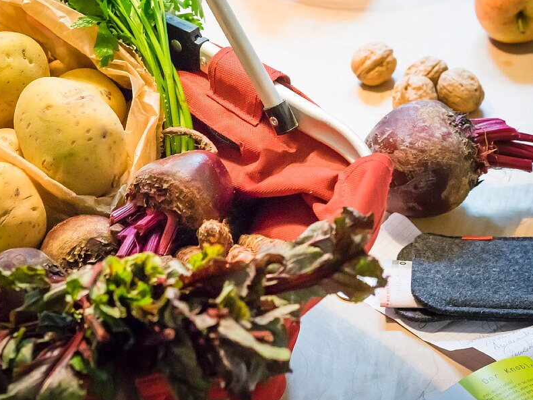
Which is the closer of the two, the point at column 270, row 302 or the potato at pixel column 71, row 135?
point at column 270, row 302

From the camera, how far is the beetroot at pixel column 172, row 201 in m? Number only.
0.855

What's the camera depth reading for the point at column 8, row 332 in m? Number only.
0.699

